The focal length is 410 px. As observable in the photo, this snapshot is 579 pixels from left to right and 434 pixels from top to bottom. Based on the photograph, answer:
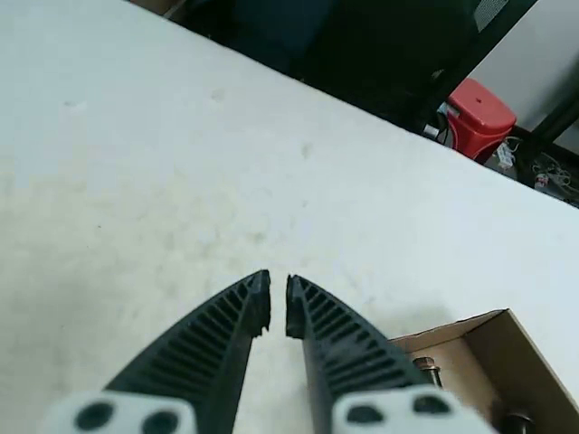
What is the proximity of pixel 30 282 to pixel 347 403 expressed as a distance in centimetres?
26.1

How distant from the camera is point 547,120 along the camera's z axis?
6.759 ft

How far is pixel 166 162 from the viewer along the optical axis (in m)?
0.36

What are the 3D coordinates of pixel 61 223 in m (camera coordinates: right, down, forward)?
(-0.170, 0.005, 0.296)

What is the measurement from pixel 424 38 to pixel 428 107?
0.15 meters

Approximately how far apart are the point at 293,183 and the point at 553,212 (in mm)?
342

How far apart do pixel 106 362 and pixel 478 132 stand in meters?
1.56

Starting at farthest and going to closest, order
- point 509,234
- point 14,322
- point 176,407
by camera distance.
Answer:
point 509,234 → point 14,322 → point 176,407

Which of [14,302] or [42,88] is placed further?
[42,88]

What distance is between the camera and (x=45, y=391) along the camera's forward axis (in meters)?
0.23

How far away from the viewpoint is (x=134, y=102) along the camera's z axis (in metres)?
0.40

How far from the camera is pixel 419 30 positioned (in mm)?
676

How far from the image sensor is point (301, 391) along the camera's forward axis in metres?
0.27

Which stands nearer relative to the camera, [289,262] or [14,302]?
[14,302]

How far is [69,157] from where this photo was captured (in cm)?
33.4

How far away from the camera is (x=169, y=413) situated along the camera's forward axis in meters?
0.07

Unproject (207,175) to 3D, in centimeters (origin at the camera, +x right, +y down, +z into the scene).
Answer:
(-8.1, -3.7, 36.7)

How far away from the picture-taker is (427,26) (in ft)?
2.20

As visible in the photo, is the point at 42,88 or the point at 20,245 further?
the point at 42,88

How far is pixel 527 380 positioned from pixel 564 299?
0.530 ft

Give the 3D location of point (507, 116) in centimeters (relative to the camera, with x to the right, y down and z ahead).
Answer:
(82.5, -39.8, 161.1)

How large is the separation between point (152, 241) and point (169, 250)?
0.01 m

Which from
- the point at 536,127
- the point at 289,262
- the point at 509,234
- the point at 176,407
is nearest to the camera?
the point at 176,407
